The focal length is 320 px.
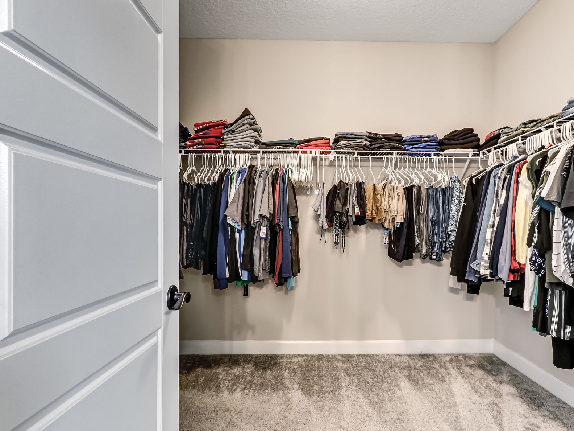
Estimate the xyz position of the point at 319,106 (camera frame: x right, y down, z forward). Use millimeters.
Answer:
(310, -984, 2906)

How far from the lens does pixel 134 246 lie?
2.61ft

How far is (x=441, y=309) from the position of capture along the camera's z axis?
108 inches

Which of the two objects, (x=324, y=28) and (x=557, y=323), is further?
(x=324, y=28)

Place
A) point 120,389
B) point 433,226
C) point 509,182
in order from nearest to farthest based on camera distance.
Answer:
point 120,389 → point 509,182 → point 433,226

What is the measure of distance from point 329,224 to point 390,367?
1.26m

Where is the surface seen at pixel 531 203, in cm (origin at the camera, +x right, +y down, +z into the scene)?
(135, -7, 163)

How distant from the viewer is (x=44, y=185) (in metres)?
0.53

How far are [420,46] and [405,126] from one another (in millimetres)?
742

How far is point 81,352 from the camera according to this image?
23.8 inches

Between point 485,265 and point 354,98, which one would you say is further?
point 354,98

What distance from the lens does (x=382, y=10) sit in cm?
250

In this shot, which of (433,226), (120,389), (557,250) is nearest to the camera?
(120,389)

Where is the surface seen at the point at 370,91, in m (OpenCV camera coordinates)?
(0.77, -1.13, 2.89)

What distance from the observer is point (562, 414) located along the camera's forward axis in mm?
1723

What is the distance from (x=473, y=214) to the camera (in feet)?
6.99

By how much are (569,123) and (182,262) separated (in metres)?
2.69

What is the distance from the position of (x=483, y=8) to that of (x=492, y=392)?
2859mm

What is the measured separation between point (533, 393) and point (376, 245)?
5.01 ft

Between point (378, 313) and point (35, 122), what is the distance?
2.75 m

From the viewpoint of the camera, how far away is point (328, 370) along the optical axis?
2.44 metres

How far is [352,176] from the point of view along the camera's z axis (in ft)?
9.20
